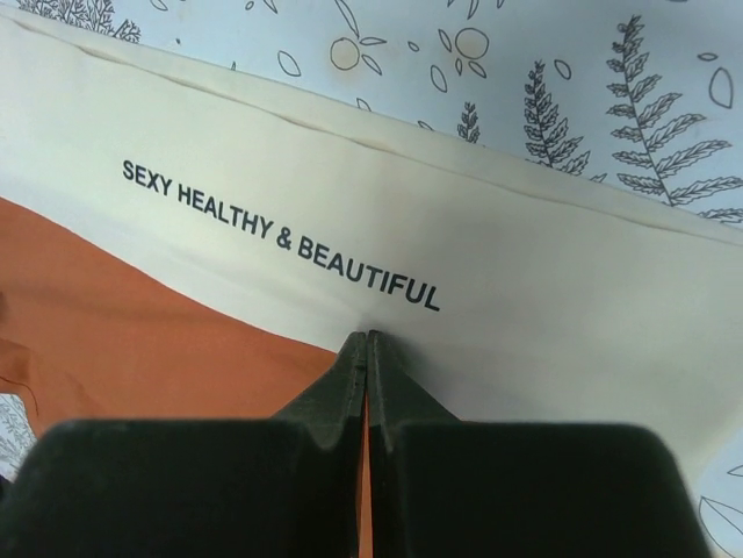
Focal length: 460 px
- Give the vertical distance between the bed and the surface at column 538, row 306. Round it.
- Its height is 0.00 meters.
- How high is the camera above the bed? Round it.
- It's 0.12 meters up.
